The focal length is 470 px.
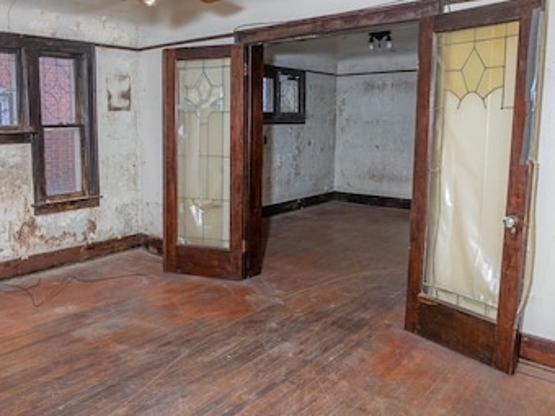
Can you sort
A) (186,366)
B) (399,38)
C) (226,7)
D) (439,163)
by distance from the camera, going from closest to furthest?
(186,366)
(439,163)
(226,7)
(399,38)

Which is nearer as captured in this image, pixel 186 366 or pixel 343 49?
pixel 186 366

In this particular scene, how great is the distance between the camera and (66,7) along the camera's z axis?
3.97m

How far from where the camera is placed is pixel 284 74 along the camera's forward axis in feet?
24.9

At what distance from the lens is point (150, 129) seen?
16.6 feet

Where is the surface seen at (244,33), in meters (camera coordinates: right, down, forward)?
(-0.32, -1.57, 4.10)

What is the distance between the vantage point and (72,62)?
4.46m

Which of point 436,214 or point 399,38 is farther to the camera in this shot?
point 399,38

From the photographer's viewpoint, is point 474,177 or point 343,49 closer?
point 474,177

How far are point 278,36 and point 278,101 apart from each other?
3.55 m

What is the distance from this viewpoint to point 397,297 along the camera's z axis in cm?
425

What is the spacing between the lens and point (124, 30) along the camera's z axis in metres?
4.78

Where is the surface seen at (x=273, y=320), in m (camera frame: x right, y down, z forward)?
(-0.06, 0.84, 3.63)

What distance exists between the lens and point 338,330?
3.56 m

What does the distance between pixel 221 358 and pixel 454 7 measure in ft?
9.10

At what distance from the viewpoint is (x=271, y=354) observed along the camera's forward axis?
3116 mm

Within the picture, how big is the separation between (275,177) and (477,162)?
15.2 ft

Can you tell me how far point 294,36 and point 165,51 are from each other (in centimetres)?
126

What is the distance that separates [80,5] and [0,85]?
105 cm

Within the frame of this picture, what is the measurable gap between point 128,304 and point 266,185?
4080 millimetres

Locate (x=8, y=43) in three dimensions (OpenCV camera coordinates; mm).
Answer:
(-2446, -1505, 3814)

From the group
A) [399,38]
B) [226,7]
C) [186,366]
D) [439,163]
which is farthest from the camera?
[399,38]

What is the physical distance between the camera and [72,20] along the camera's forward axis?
428 cm
